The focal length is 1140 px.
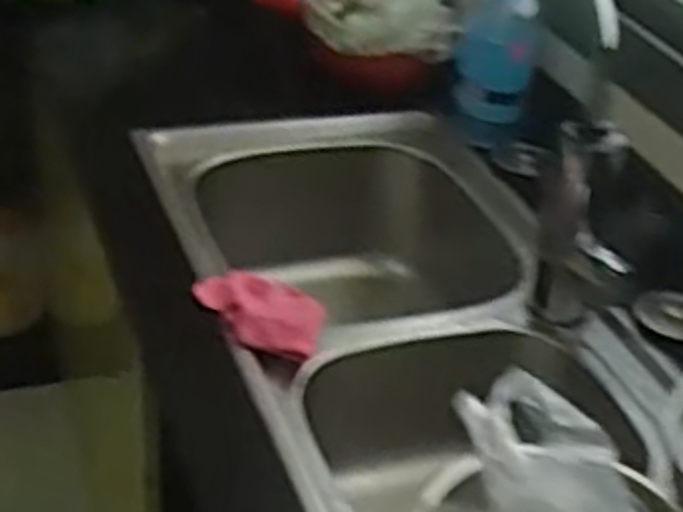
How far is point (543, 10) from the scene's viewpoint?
1.350 meters

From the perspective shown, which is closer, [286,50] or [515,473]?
[515,473]

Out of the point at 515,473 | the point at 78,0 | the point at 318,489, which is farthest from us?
the point at 78,0

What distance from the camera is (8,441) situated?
2.219m

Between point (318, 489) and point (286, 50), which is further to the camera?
point (286, 50)

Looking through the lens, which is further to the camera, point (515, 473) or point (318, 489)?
point (318, 489)

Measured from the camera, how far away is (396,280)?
145.7 cm

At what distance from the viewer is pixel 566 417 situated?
752 mm

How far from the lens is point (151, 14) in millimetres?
1723

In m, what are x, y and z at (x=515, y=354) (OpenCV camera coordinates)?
(0.175, 0.099, 1.136)

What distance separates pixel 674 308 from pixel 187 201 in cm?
54.4

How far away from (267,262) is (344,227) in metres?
0.111

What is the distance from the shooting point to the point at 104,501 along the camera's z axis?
226.4cm

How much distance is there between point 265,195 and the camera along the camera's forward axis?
53.80 inches

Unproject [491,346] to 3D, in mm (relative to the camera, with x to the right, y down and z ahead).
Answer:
(151, 91, 1138)

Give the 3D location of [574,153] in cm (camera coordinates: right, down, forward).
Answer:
(21.9, -9.5, 106.6)

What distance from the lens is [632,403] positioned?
3.467ft

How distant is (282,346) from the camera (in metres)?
1.051

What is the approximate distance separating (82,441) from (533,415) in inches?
64.79

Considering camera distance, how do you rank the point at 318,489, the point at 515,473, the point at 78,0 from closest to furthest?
1. the point at 515,473
2. the point at 318,489
3. the point at 78,0

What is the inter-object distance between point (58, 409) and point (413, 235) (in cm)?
106.4

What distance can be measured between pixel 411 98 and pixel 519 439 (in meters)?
1.098

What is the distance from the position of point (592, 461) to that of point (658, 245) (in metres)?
0.461
